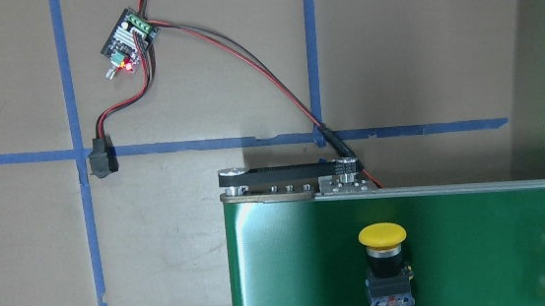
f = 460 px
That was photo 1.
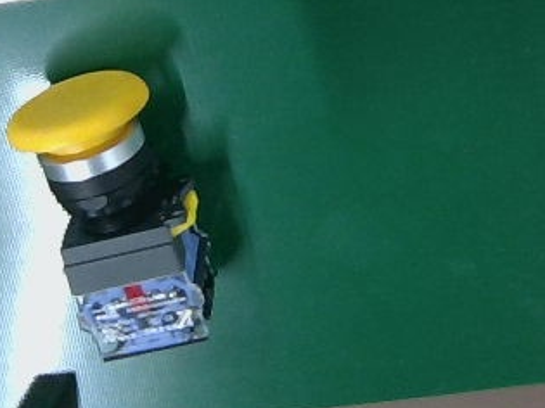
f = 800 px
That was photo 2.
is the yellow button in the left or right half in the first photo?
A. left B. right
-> B
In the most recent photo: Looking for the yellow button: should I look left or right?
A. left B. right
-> A
